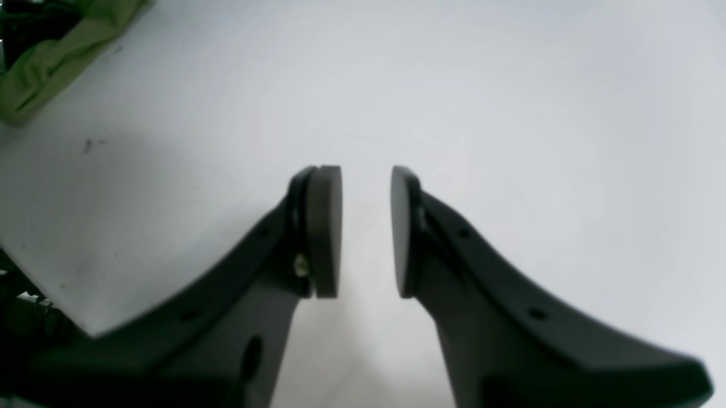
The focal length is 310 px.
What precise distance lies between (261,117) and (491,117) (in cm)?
14.9

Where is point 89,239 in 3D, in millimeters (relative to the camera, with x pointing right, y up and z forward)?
(-175, -23, 196)

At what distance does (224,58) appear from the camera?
248mm

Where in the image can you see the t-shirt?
(51, 57)

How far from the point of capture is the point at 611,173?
0.515 feet

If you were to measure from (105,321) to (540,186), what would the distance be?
24.6 cm

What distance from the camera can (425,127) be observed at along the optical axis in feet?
0.616

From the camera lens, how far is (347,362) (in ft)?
0.464

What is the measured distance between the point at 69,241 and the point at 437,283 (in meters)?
0.240

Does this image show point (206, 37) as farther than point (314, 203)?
Yes

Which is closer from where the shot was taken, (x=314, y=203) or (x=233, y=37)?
(x=314, y=203)

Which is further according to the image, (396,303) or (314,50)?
(314,50)

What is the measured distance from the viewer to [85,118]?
246 mm

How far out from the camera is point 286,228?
0.084 meters

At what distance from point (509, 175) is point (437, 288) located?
0.109 meters

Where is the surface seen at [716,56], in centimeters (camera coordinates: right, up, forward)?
(20.2, 8.5, 17.4)

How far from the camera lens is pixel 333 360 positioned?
143mm

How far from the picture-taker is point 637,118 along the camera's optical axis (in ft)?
0.547
